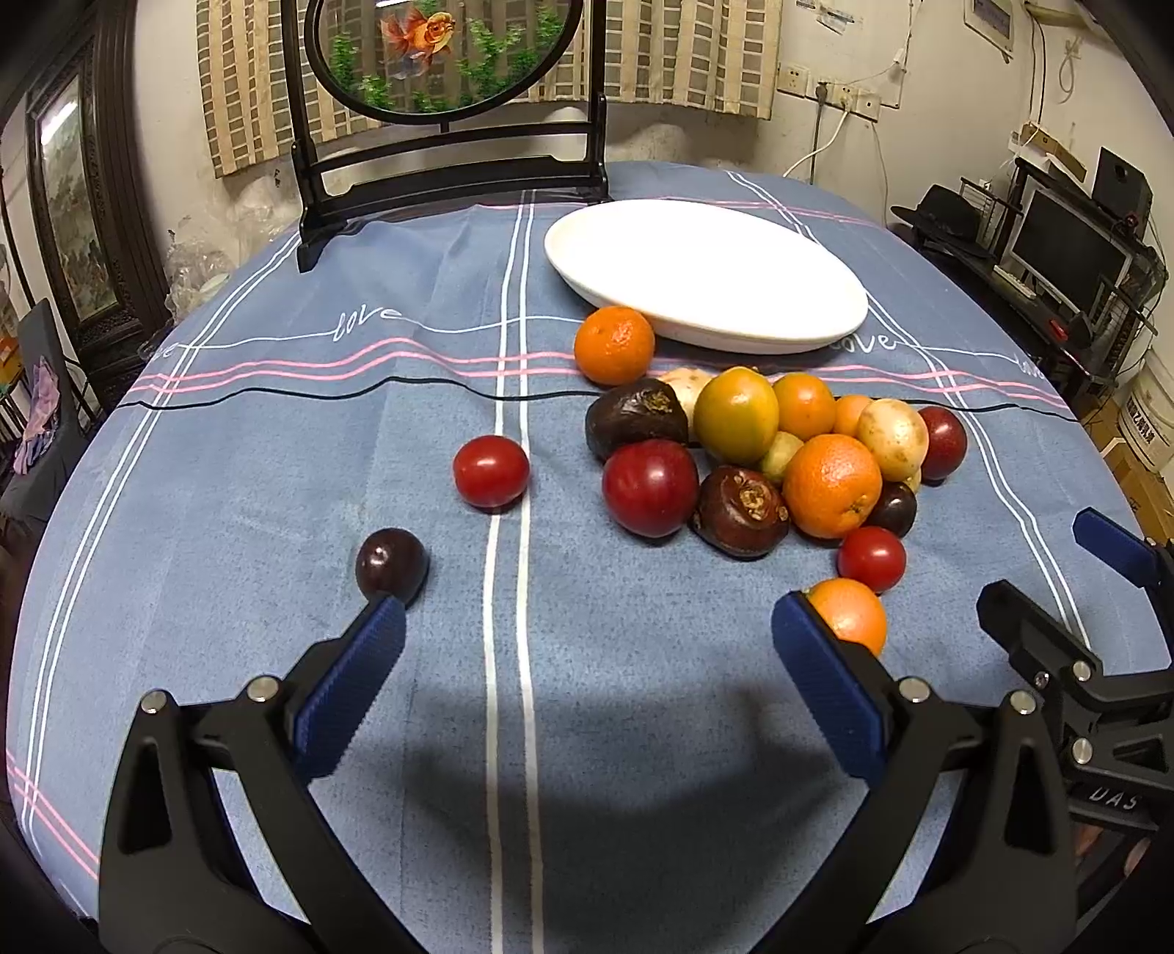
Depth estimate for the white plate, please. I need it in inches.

13.3 in.

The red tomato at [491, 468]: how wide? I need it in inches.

1.3 in.

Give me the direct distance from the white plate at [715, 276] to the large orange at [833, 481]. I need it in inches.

9.4 in.

